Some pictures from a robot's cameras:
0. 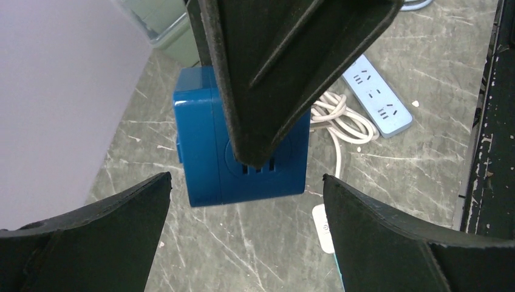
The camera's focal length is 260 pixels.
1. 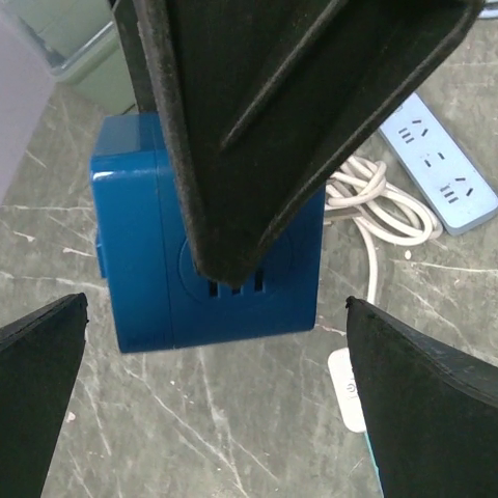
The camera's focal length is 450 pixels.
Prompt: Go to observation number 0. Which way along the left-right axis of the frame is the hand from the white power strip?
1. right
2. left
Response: 2

